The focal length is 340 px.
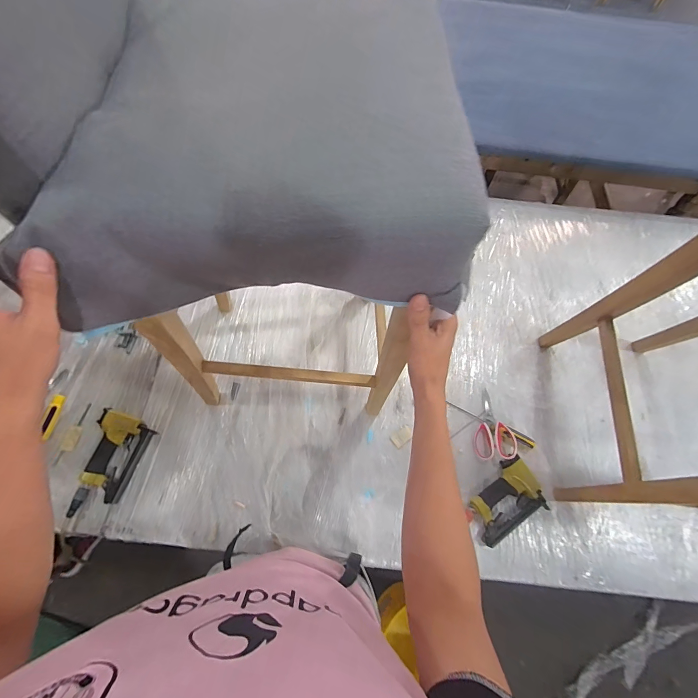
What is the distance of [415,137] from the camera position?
0.997 feet

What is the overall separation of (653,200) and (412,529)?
2.658 meters

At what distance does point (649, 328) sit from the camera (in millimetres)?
1011

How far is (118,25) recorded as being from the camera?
0.354m

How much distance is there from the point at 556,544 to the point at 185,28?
1131 millimetres

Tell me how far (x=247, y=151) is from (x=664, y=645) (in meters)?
1.859

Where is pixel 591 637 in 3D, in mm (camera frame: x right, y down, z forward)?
(822, 975, 1159)

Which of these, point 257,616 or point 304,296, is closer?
point 257,616

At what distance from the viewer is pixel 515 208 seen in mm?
1229

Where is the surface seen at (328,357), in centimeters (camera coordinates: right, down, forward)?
(-5.6, 2.3, 96.2)

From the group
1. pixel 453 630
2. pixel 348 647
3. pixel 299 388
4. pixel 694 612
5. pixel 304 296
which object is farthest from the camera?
pixel 694 612

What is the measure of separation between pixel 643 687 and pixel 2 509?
1.919m

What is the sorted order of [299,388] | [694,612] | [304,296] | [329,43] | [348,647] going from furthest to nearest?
[694,612] > [304,296] > [299,388] > [329,43] > [348,647]

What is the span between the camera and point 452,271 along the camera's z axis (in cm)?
32.8

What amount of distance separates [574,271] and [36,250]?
1.336 m

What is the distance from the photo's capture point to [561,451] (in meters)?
0.887

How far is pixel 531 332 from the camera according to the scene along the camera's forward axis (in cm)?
102.2

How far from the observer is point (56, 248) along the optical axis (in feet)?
0.911

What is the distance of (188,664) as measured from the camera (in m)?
0.235

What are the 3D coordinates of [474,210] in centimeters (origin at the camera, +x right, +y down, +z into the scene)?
(10.5, -11.6, 28.8)

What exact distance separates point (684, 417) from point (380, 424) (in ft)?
2.732

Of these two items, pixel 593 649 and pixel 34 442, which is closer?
pixel 34 442

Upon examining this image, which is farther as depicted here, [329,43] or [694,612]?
[694,612]
